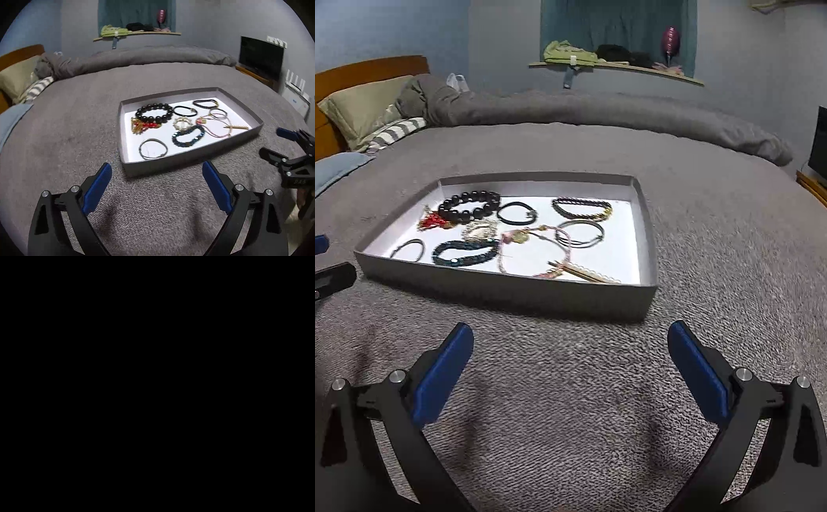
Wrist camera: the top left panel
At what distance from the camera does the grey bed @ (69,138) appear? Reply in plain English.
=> It's about 0.227 m away.
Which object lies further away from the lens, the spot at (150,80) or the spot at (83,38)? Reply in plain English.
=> Probably the spot at (83,38).
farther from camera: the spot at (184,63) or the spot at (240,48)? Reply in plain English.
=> The spot at (240,48).
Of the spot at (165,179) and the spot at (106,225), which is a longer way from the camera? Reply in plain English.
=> The spot at (165,179) sits farther back.
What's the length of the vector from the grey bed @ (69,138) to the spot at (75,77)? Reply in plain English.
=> Around 0.665 m, point to point.
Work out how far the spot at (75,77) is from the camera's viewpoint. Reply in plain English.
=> 0.639 m or so.
